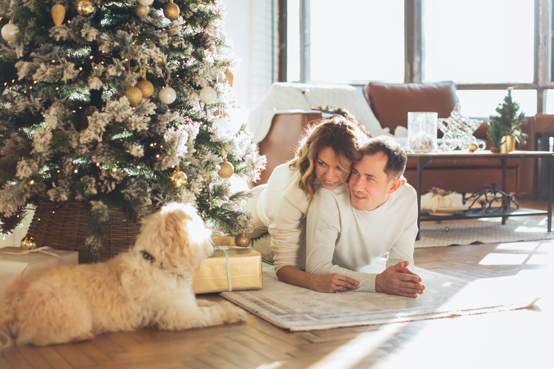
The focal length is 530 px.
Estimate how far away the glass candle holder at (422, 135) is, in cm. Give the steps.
Edge pixels: (422, 112), (422, 152)
True size ≈ 25.9 cm
Apparent size = 152 - 112 = 40 px
Depth = focal length × true size / apparent size = 530 × 25.9 / 40 = 343.2 cm
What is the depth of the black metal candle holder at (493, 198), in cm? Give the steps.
Edge pixels: (462, 202), (513, 196)
True size ≈ 35.5 cm
Apparent size = √((513 - 462)² + (202 - 196)²) = 51 px
Depth = focal length × true size / apparent size = 530 × 35.5 / 51 = 368.9 cm
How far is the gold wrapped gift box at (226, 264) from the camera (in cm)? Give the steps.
Edge pixels: (190, 281), (262, 281)
True size ≈ 28.1 cm
Apparent size = 262 - 190 = 72 px
Depth = focal length × true size / apparent size = 530 × 28.1 / 72 = 206.8 cm
